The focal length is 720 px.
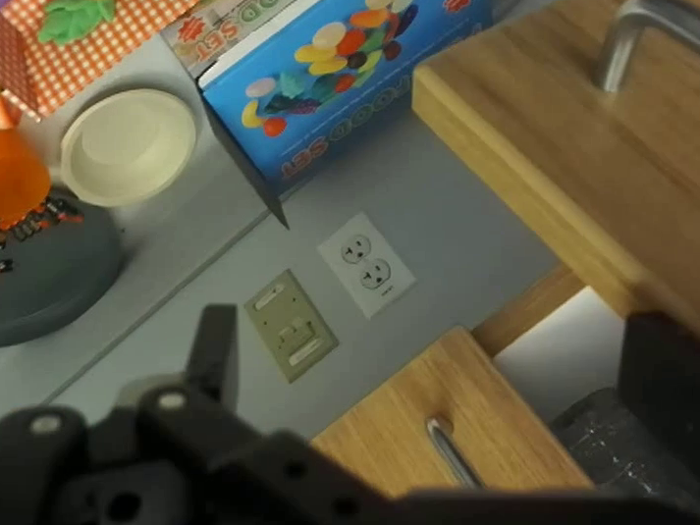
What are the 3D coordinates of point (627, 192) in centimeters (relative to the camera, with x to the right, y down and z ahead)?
(6.4, -1.6, 17.2)

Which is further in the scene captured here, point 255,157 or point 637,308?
point 255,157

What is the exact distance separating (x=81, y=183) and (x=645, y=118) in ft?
2.307

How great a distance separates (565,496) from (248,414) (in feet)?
2.407

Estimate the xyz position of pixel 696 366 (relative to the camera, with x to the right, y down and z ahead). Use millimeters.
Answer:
(62, 19, 138)

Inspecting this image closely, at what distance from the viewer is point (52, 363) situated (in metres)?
0.930

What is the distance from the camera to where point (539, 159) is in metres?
0.180

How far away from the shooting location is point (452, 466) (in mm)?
306

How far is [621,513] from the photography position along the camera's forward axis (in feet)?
0.320

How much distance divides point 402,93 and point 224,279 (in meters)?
0.311

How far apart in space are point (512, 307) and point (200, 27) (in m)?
0.397

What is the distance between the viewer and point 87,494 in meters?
0.108

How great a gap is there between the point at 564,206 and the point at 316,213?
0.689m

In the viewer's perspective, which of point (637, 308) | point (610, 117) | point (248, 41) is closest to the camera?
point (637, 308)

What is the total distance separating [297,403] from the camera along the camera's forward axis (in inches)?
31.03

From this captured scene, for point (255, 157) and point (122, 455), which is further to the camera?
point (255, 157)

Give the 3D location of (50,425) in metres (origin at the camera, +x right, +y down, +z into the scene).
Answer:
(-0.044, 0.024, 0.104)

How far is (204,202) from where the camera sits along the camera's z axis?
91.9 cm

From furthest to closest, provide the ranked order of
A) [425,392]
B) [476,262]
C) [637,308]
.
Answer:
[476,262]
[425,392]
[637,308]

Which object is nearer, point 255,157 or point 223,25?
point 223,25

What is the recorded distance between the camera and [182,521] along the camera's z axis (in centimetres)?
11.6

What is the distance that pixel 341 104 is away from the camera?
0.698 m

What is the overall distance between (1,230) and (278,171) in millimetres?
333
